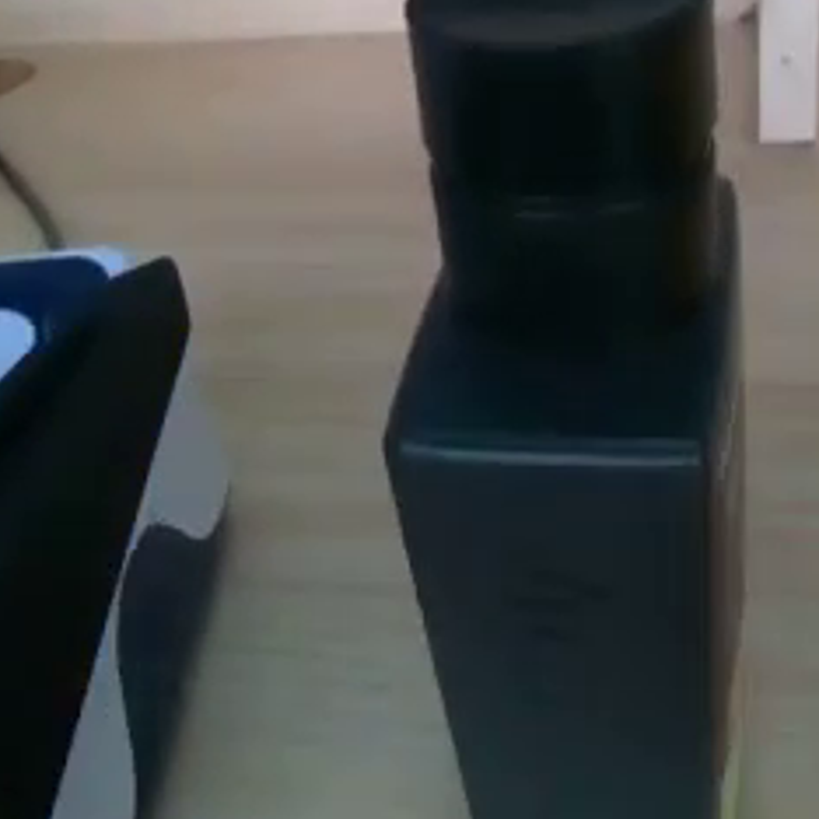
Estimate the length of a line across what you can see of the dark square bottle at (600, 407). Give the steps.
Actual span ≈ 3.4 cm
Endpoints: (393, 407), (736, 407)
Span in pixels = 736 − 393 = 343 px
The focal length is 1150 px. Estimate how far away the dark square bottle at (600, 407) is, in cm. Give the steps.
Distance from the camera = focal length × actual span / span in pixels = 1150 × 3.4 / 343 = 11.4 cm
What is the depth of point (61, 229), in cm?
37.3
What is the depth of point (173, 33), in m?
0.496
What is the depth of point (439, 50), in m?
0.100
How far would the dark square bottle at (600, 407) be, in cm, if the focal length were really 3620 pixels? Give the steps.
Distance from the camera = focal length × actual span / span in pixels = 3620 × 3.4 / 343 = 35.9 cm
